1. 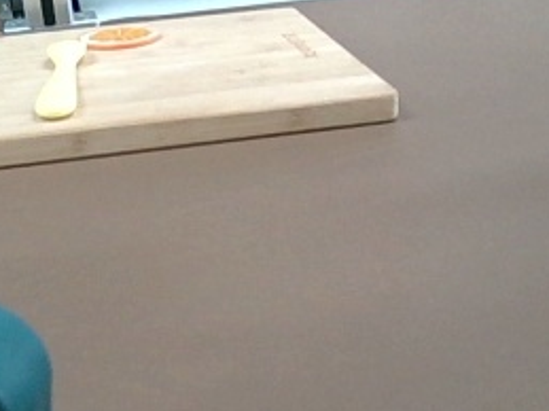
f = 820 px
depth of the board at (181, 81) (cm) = 49.5
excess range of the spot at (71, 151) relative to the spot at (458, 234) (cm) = 8.8
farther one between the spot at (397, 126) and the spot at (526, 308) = spot at (397, 126)
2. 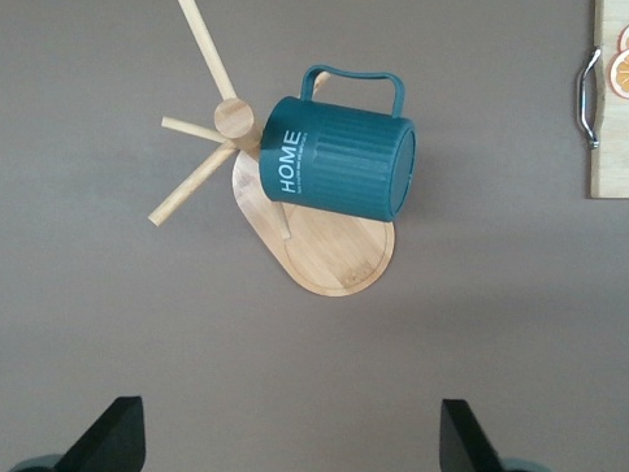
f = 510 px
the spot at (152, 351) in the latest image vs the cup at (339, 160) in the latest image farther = spot at (152, 351) in the latest image
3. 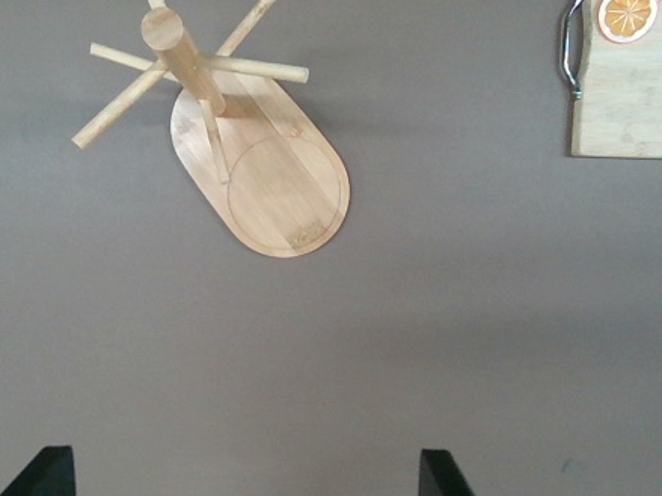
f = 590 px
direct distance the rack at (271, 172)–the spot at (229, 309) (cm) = 15.6
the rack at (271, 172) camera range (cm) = 61.6
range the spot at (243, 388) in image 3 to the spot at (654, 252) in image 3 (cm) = 48.0
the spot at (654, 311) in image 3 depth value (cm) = 68.2
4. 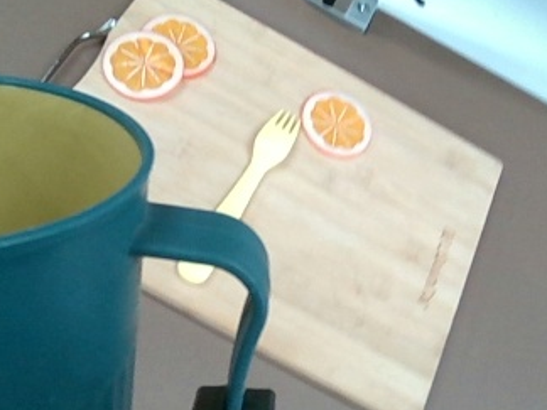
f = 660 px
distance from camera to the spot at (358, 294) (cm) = 47.0
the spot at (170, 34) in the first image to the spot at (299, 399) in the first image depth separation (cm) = 35.8
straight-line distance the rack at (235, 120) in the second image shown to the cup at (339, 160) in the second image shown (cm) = 7.9
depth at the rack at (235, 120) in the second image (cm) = 30.7
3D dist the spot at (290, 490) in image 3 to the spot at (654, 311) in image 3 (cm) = 45.9
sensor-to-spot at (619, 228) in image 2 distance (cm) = 60.3
